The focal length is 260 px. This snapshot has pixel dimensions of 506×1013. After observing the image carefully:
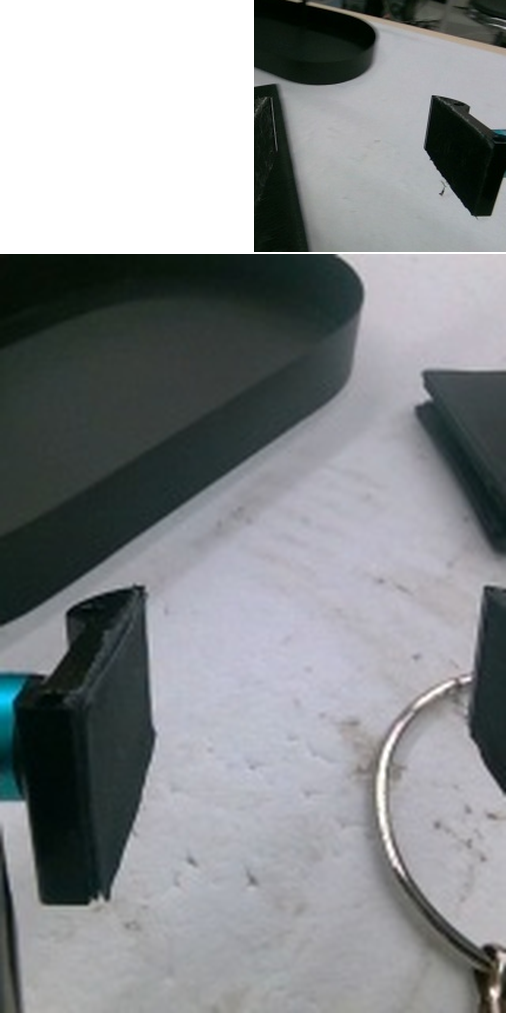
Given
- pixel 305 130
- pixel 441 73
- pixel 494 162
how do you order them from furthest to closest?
pixel 441 73
pixel 305 130
pixel 494 162

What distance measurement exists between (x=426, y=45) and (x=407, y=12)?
4.899 ft

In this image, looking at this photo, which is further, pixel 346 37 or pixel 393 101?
pixel 346 37

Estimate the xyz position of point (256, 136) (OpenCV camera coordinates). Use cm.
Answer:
(-4.4, 0.4, 8.5)

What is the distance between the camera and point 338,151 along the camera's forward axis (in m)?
0.22

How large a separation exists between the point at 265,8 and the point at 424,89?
1.038 feet

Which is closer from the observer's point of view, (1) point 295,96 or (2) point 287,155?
(2) point 287,155

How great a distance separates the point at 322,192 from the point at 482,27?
2.37m

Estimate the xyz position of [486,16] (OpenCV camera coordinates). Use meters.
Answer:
(0.356, -0.377, 0.960)

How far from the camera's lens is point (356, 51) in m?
0.36

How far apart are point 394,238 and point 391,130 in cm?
10.5

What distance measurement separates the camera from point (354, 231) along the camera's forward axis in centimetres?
17.1

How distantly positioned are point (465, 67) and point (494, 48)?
0.414 ft

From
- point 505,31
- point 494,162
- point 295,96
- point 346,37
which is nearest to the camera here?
point 494,162

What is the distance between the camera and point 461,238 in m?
0.18

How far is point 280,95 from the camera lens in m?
0.25

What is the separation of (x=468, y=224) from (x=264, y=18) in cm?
42.5

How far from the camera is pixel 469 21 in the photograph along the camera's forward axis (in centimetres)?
220.6

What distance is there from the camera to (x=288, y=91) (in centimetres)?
27.2

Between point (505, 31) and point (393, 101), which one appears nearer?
point (393, 101)

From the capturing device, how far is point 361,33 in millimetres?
374

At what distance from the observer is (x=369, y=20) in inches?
19.01

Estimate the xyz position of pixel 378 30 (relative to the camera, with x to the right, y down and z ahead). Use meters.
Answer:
(-0.004, -0.156, 0.425)
